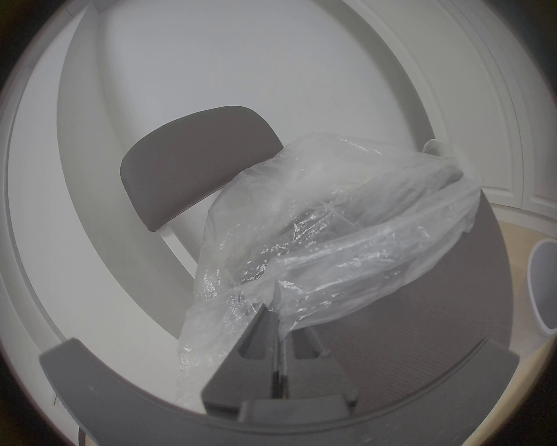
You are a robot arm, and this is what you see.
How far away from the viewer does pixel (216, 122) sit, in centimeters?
30.0 centimeters
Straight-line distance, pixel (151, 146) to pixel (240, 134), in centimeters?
20.2 centimeters
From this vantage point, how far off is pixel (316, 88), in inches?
17.6 inches
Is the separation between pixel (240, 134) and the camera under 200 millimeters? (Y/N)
N
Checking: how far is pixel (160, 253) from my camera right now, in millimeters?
319 millimeters
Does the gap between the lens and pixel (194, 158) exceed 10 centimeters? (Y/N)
Y
